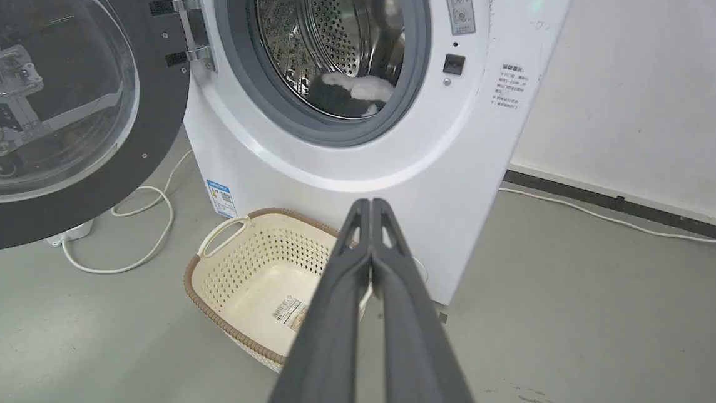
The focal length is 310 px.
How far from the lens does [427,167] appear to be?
1.453 feet

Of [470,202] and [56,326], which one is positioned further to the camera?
[56,326]

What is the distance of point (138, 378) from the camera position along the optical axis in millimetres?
534

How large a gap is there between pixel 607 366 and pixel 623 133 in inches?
22.77

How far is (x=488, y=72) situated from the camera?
0.334m

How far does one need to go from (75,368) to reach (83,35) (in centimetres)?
56.6

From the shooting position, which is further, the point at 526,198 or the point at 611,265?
the point at 526,198

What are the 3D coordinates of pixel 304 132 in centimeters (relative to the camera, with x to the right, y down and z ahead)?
(-9.4, -12.1, 53.4)

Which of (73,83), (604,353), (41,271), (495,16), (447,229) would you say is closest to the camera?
(495,16)

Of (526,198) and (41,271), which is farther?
(526,198)

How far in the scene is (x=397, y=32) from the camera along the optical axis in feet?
2.326

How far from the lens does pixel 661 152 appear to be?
74.9cm

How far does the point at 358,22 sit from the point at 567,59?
53.5cm

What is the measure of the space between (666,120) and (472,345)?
73.5cm

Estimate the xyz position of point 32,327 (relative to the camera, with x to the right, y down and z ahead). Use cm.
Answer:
(-65.3, 25.4, 59.2)

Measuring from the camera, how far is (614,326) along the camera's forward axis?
62.0cm

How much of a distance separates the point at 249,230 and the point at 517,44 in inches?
21.75

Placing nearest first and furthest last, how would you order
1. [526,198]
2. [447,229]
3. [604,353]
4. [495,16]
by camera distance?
[495,16] < [447,229] < [604,353] < [526,198]

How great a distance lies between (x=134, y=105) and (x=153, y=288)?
437 mm

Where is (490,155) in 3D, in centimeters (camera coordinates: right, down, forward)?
(17.2, -6.0, 39.0)

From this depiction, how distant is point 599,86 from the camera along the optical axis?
2.402 ft

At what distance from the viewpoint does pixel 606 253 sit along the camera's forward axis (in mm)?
769

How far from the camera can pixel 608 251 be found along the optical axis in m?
0.772
